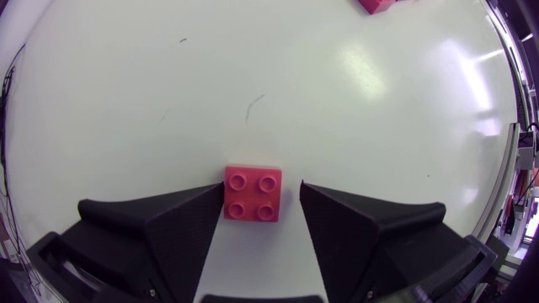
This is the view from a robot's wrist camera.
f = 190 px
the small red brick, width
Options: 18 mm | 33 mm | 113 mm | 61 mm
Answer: 33 mm
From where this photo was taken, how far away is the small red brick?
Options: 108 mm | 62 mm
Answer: 108 mm
